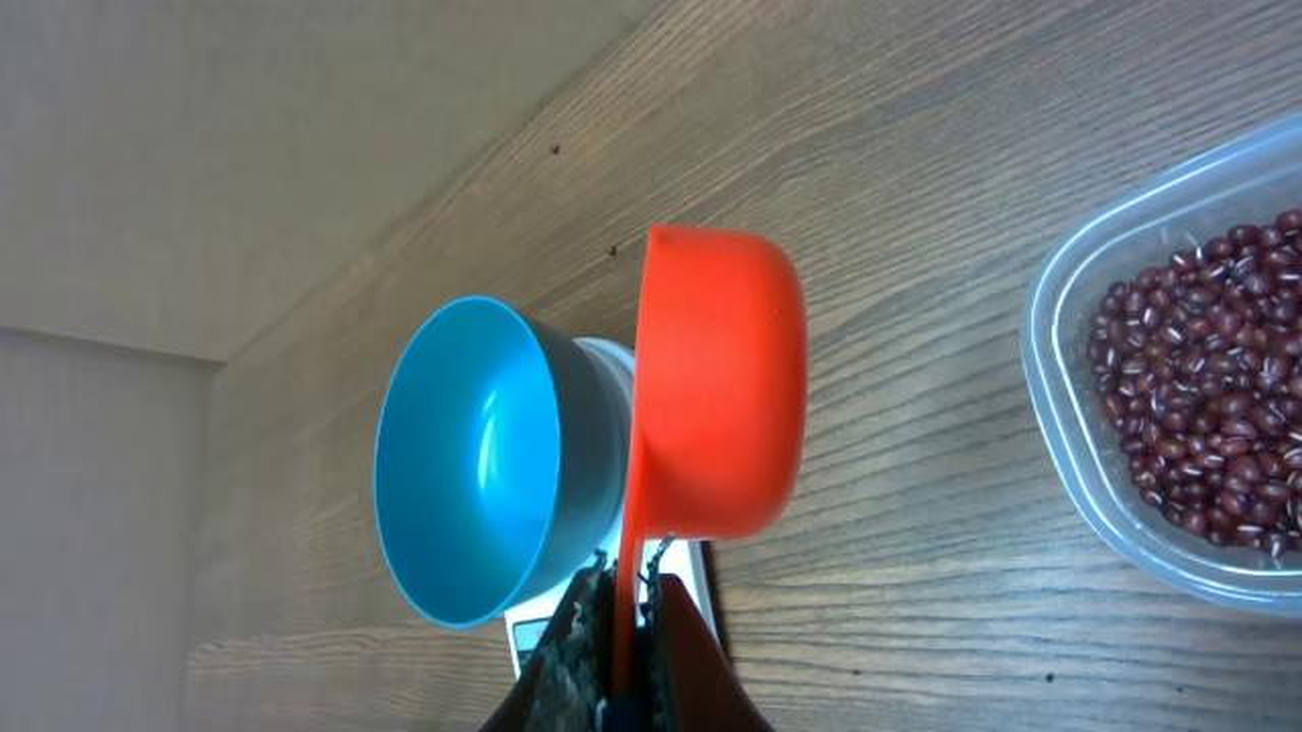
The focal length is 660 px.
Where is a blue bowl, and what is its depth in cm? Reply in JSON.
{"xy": [499, 438], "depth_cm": 41.5}
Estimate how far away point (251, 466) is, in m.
0.809
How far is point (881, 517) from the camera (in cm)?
29.3
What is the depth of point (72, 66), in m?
0.436
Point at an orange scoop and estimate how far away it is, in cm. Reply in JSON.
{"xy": [721, 354], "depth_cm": 8.9}
